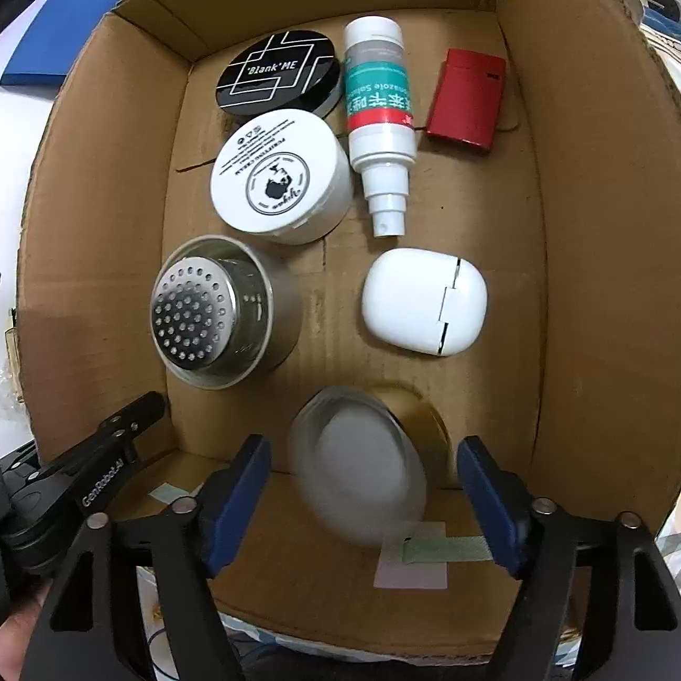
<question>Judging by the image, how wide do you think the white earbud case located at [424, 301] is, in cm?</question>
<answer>approx. 5.7 cm</answer>
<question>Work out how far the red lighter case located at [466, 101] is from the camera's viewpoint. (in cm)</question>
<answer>approx. 12.4 cm</answer>
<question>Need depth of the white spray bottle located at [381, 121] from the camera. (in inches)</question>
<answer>approx. 4.8 in</answer>
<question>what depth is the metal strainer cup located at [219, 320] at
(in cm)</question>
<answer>approx. 12.0 cm</answer>
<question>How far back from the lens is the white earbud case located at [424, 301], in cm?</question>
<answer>approx. 13.6 cm</answer>
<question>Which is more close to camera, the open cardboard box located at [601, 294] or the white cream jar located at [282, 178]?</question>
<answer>the open cardboard box</answer>
